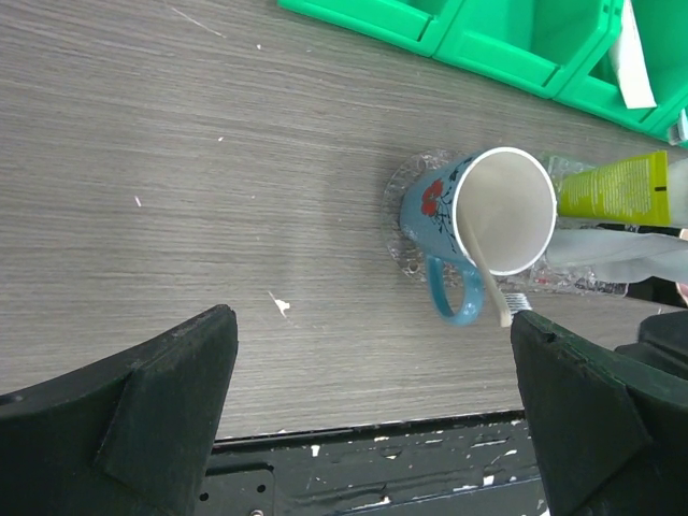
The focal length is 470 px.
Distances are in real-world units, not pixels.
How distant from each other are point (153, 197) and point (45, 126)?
73mm

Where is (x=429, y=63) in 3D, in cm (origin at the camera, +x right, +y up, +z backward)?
(7.2, 16.2, -38.3)

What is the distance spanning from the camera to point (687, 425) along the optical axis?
6.0 cm

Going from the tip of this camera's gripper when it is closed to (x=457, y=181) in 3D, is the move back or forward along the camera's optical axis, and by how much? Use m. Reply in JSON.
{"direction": "forward", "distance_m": 0.128}

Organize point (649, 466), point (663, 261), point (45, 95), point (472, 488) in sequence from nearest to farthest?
1. point (649, 466)
2. point (663, 261)
3. point (45, 95)
4. point (472, 488)

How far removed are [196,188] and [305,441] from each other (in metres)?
0.210

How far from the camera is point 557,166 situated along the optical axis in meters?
0.328

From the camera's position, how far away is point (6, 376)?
0.303 m

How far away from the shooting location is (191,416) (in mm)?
116

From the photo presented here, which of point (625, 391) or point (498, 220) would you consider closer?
point (625, 391)

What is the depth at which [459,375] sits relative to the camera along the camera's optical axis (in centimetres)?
41.1

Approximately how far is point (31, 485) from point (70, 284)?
0.917 feet

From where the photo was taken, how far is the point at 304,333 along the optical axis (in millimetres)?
363

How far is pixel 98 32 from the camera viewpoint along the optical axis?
307 millimetres

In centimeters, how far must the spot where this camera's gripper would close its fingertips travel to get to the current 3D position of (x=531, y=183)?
20.8

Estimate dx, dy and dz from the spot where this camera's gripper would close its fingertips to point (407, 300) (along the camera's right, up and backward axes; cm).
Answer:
(4.5, -1.7, -24.0)

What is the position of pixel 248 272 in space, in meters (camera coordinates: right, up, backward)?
(-0.069, -0.011, -0.347)

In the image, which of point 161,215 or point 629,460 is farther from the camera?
point 161,215

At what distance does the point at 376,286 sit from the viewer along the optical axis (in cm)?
38.0

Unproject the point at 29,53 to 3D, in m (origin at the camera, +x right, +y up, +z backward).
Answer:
(-0.191, 0.125, -0.297)

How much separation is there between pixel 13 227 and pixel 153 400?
265 mm

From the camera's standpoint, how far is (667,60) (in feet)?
1.322

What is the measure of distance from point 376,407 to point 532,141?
11.02 inches

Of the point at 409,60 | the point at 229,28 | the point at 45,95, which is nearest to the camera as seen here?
the point at 45,95

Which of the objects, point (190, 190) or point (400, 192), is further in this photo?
point (400, 192)

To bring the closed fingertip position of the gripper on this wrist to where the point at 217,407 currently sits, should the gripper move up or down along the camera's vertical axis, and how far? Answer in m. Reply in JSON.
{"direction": "down", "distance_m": 0.024}

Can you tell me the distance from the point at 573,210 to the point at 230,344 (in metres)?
0.277
